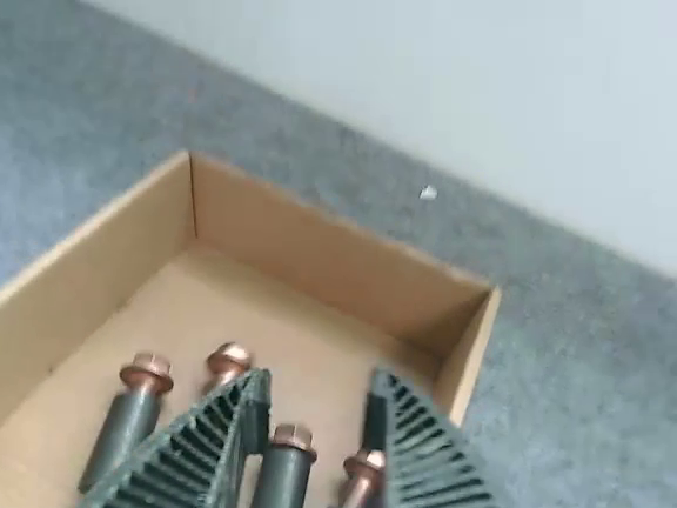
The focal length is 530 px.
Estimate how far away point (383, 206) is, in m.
0.324
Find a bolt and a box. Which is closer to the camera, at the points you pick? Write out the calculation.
Bolt: at (228, 361), depth ≈ 19.9 cm
Box: at (205, 258), depth ≈ 26.9 cm
Comparison: 19.9 < 26.9
Closer to the camera: bolt
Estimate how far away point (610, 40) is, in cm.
26.1
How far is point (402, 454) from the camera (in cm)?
9.5
